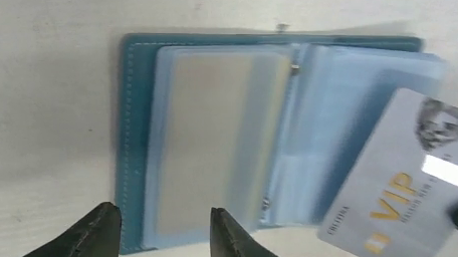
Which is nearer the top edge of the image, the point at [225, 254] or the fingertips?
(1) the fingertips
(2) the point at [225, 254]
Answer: (1) the fingertips
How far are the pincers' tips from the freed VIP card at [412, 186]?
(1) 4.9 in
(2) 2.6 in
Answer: (1) 4.9 in
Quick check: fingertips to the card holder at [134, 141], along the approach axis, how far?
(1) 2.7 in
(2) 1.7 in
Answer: (2) 1.7 in
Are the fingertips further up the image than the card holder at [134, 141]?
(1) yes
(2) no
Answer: (2) no
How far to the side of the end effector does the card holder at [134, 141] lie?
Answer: left by 0.5 in
